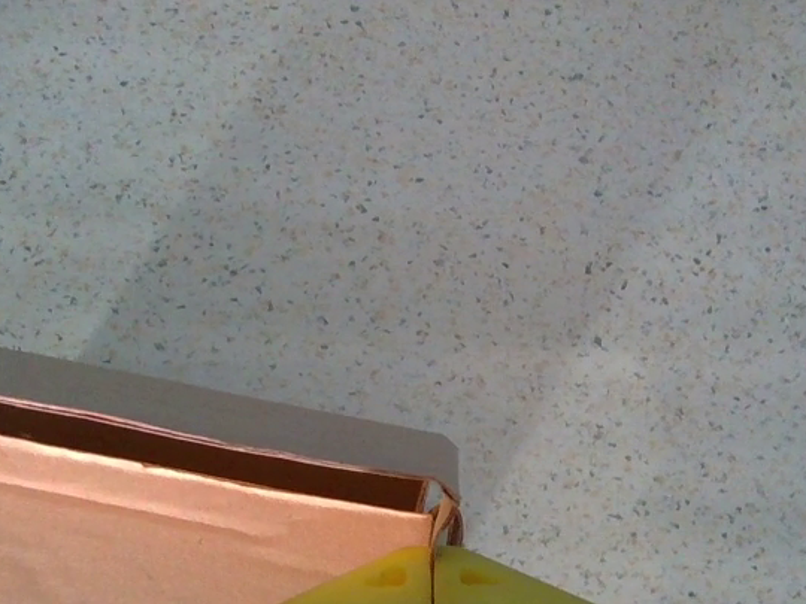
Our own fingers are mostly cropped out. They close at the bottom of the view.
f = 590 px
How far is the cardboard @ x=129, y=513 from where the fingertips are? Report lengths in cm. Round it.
The separation between the fingertips and the cardboard @ x=129, y=513 measures 6 cm.

